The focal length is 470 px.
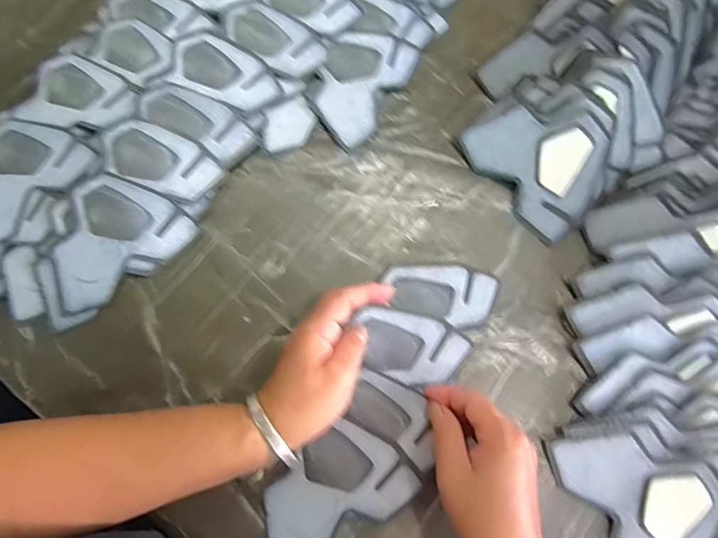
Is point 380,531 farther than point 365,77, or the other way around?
point 365,77

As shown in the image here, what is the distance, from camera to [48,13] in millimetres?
479

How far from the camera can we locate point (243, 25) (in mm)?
461

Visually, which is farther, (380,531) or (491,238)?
(491,238)

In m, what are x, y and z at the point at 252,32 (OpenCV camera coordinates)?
(-0.104, -0.232, 0.460)

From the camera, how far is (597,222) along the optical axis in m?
0.419

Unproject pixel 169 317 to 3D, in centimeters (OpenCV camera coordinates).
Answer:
(-16.3, 4.1, 40.4)

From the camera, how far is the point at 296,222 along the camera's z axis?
0.429 meters

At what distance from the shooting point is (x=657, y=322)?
38.2 centimetres

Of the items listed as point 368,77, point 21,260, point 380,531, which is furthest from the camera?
point 368,77

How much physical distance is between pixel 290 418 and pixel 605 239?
30.3 centimetres

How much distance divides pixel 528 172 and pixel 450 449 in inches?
9.74

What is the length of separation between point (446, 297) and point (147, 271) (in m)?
0.262

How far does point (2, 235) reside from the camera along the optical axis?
40.0 cm

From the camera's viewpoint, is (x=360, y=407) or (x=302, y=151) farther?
(x=302, y=151)

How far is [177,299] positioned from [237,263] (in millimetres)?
60

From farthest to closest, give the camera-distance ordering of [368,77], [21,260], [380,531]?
1. [368,77]
2. [21,260]
3. [380,531]

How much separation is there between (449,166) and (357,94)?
114 millimetres

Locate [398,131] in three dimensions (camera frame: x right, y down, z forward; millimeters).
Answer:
(38, -133, 456)

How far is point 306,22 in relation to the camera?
0.466 m

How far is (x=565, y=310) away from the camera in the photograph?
41.0cm

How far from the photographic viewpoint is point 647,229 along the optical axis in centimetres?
39.5

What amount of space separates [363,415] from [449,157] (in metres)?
0.254
